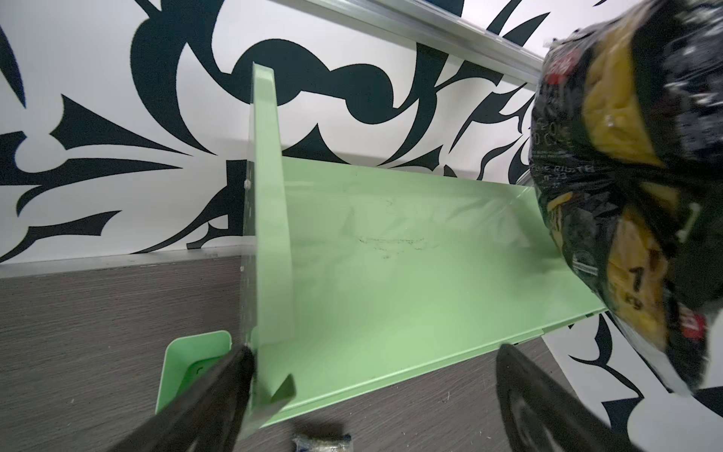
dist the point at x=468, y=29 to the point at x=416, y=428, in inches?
I get 21.2in.
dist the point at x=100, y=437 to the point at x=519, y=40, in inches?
I get 27.8in.
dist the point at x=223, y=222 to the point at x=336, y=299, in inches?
I get 13.7in.
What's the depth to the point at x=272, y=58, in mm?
The camera is 281mm from the point at x=272, y=58.
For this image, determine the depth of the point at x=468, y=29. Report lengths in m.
I'd estimate 0.300m.
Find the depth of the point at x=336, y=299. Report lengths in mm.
That's 188mm.
